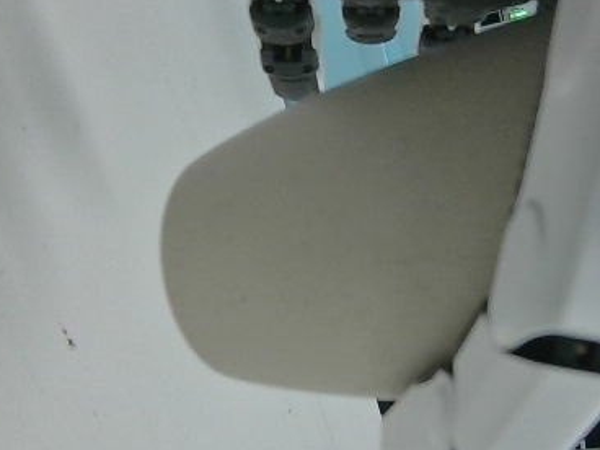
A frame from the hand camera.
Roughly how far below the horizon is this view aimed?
21 degrees
